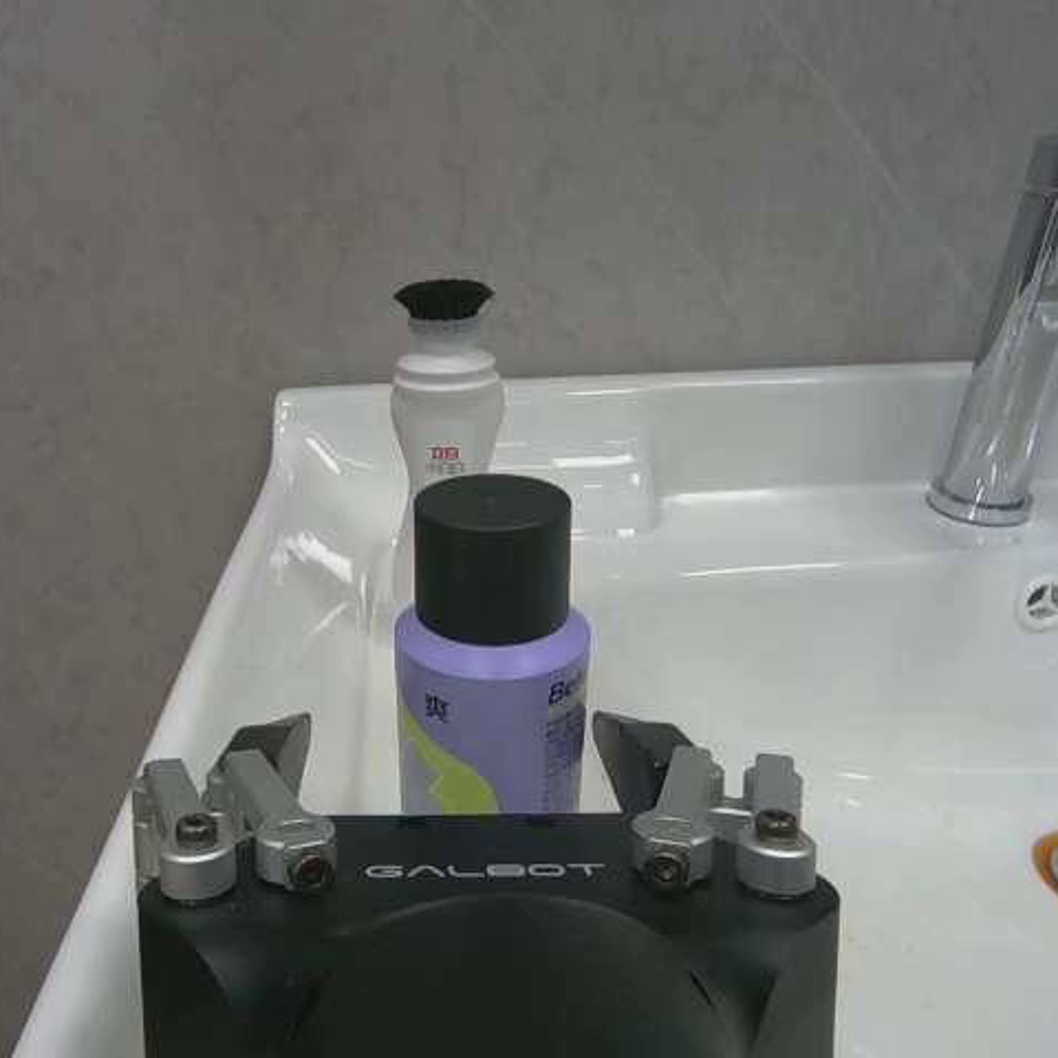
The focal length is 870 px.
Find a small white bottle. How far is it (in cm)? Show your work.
Pixel: (446, 406)
Opposite edges: (400, 439), (494, 439)
Size in the image = 494 - 400 = 94 px
Actual size ≈ 3.6 cm
Distance from the camera = focal length × actual size / size in the image = 870 × 3.6 / 94 = 33.3 cm
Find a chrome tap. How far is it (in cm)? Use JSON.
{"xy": [1023, 331], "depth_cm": 42.9}
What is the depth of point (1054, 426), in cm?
50.9
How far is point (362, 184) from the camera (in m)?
0.477
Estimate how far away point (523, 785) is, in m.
0.191
